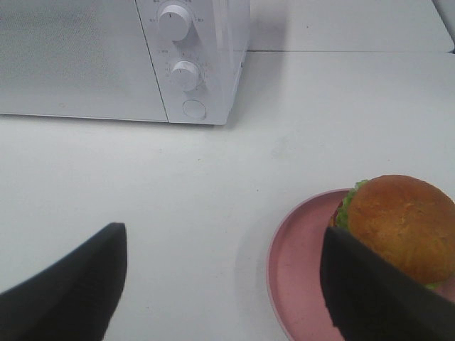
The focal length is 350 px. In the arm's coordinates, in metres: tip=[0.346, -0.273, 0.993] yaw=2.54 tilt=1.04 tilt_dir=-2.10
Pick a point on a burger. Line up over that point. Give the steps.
Burger: pixel (402, 224)
Going straight down, the gripper lands: below the image
Offset right in the image ~ 0.131 m
Offset up in the image ~ 0.091 m
Image right, in the arm's axes = (cos(yaw), sin(yaw)) = (cos(2.54), sin(2.54)) = (-0.824, 0.566)
Image up, in the arm's axes = (-sin(yaw), cos(yaw)) = (-0.566, -0.824)
Move = offset right * image right + offset up * image up = 0.131 * (-0.824, 0.566) + 0.091 * (-0.566, -0.824) = (-0.159, -0.001) m
New position = tip + move = (0.346, -0.273) + (-0.159, -0.001) = (0.187, -0.274) m
Length of the move = sqrt((-0.159)**2 + (-0.001)**2) = 0.159 m
Lined up to begin with (within 0.02 m)? 0.159 >= 0.02, so no
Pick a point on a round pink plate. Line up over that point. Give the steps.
Round pink plate: pixel (298, 263)
Going straight down, the gripper lands: below the image
Offset right in the image ~ 0.051 m
Offset up in the image ~ 0.098 m
Image right, in the arm's axes = (cos(yaw), sin(yaw)) = (cos(2.54), sin(2.54)) = (-0.824, 0.566)
Image up, in the arm's axes = (-sin(yaw), cos(yaw)) = (-0.566, -0.824)
Move = offset right * image right + offset up * image up = 0.051 * (-0.824, 0.566) + 0.098 * (-0.566, -0.824) = (-0.097, -0.052) m
New position = tip + move = (0.346, -0.273) + (-0.097, -0.052) = (0.249, -0.325) m
Length of the move = sqrt((-0.097)**2 + (-0.052)**2) = 0.110 m
Lined up to begin with (within 0.02 m)? 0.110 >= 0.02, so no
